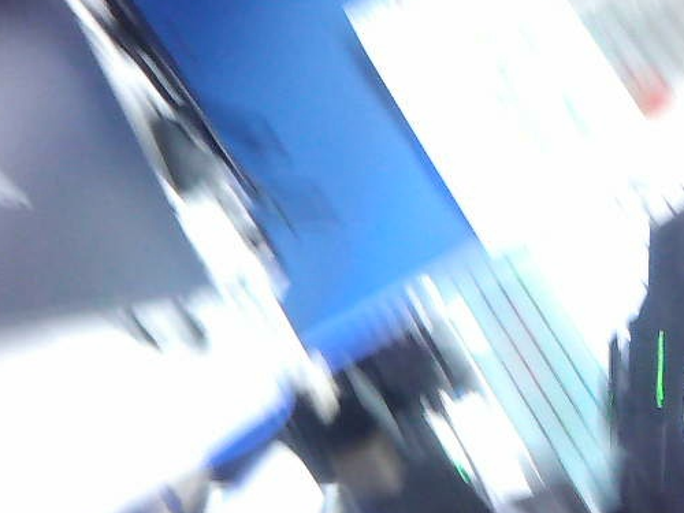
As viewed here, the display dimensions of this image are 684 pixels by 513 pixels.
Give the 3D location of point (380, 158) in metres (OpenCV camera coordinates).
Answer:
(0.045, -0.114, 0.716)

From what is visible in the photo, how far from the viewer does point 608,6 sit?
0.754 meters

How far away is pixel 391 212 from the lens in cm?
71.3

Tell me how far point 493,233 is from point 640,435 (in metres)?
0.287

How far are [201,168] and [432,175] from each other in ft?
0.999

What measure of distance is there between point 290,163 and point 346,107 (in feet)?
0.307

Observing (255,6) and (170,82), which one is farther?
(255,6)

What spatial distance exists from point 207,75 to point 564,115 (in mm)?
432

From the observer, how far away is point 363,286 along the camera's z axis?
71.9 centimetres

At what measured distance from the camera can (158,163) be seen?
0.491m

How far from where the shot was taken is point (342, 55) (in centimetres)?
73.1

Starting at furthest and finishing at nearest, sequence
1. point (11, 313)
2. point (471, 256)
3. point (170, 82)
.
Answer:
point (471, 256), point (170, 82), point (11, 313)

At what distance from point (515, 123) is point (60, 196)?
0.533m

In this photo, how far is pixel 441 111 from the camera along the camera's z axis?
71.4 cm

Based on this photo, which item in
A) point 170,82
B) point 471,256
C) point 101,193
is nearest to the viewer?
point 101,193

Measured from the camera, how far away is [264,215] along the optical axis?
74.0 centimetres

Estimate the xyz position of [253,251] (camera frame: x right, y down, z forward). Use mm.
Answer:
(-93, -6, 651)

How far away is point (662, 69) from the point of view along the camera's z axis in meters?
0.747

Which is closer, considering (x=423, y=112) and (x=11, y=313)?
(x=11, y=313)

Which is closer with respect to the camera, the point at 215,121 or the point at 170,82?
the point at 170,82

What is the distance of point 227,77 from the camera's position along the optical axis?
2.519 ft

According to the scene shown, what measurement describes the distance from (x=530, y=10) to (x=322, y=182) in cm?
30.8

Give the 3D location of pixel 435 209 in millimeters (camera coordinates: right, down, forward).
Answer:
(107, -53, 709)
